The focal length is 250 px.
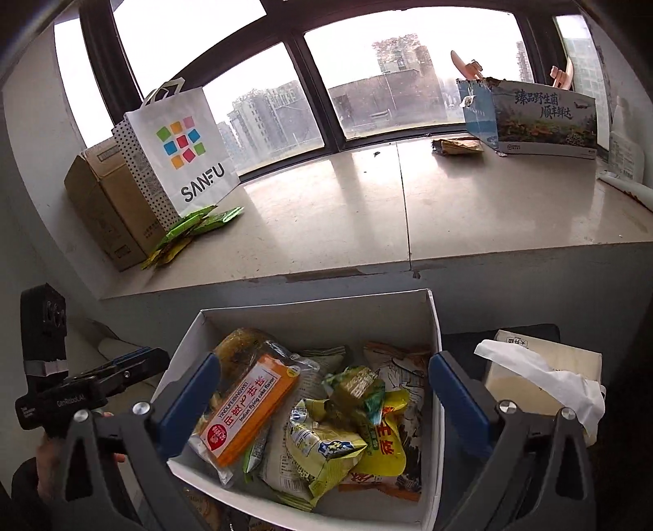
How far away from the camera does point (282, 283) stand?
29.9cm

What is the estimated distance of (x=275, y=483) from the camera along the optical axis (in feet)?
0.614

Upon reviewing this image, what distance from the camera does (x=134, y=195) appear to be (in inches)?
21.01

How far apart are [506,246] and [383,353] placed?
6.71 inches

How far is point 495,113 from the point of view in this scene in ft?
0.996

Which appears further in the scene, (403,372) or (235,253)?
(235,253)

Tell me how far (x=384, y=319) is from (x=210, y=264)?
294 millimetres

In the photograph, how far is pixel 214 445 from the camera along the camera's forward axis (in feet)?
0.635

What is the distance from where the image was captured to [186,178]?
60.7 cm

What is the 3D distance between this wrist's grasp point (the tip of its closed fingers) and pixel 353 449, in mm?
107

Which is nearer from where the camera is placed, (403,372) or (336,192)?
(403,372)

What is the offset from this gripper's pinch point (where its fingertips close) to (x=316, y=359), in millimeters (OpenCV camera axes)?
(-7, 50, 144)

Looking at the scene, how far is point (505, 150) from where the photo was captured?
1.134ft

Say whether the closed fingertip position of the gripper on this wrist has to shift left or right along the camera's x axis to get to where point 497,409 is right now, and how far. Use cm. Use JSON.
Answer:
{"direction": "right", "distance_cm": 5.7}

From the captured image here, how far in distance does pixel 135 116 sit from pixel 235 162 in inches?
16.92

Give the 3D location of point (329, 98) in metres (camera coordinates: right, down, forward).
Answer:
(0.023, -0.533, 0.587)

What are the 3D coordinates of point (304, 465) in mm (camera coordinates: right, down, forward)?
(-14, 154, 171)

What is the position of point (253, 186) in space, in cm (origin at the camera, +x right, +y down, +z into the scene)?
(-20.5, -28.6, 69.6)

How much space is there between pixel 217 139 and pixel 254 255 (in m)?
0.611

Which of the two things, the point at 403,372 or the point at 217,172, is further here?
the point at 217,172

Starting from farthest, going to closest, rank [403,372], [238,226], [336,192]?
[238,226] > [336,192] > [403,372]

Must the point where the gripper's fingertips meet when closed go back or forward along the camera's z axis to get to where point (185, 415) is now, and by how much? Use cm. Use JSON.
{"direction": "back", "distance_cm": 5.6}

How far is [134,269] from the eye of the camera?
60.0 centimetres

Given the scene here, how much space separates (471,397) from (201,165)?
826mm

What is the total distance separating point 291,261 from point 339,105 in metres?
0.583

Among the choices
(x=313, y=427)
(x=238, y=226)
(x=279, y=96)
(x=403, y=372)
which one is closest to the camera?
(x=313, y=427)

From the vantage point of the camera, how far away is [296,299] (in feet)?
1.011
